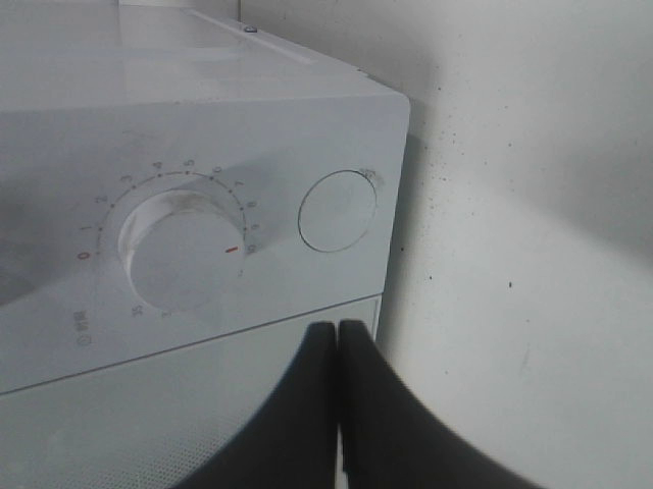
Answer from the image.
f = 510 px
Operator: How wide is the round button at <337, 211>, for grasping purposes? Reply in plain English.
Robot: From the image, the width of the round button at <337, 211> is estimated at 3.5 centimetres.
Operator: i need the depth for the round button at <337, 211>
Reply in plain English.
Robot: The round button at <337, 211> has a depth from the camera of 19.8 centimetres.
